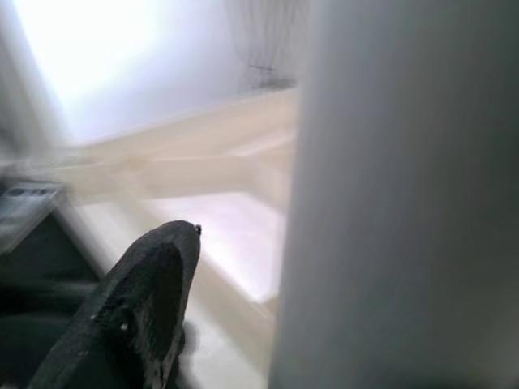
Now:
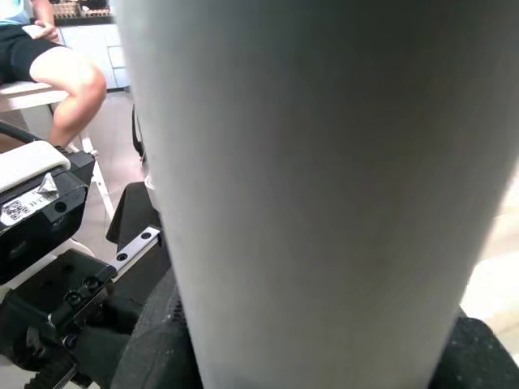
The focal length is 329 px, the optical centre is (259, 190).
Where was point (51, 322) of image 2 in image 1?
out of view
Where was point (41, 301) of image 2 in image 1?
out of view
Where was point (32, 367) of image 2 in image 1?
out of view
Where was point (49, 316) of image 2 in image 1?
out of view
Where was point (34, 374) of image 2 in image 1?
out of view
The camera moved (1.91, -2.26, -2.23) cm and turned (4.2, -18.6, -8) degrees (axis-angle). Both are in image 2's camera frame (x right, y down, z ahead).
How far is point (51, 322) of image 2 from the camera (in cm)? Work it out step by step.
Same point in image 1: out of view, so can't triangulate
Depth by eye ≈ 13.9 cm
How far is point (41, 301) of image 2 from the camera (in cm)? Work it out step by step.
Same point in image 1: out of view, so can't triangulate
Depth by eye ≈ 14.6 cm
